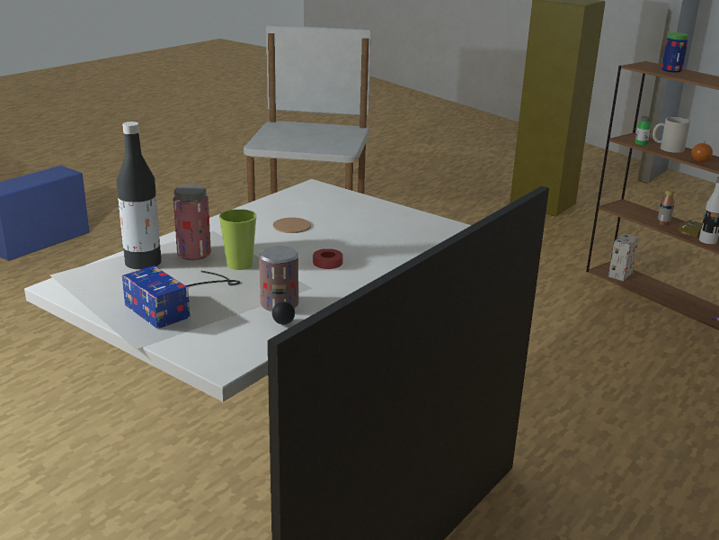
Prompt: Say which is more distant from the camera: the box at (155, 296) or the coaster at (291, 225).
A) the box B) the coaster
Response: B) the coaster

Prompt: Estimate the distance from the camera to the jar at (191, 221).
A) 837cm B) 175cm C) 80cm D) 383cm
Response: B) 175cm

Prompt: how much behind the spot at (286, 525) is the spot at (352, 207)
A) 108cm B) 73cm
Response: B) 73cm

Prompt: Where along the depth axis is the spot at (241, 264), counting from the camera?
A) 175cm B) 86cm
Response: A) 175cm

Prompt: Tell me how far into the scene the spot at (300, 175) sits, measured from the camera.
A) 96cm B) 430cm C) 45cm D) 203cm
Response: B) 430cm

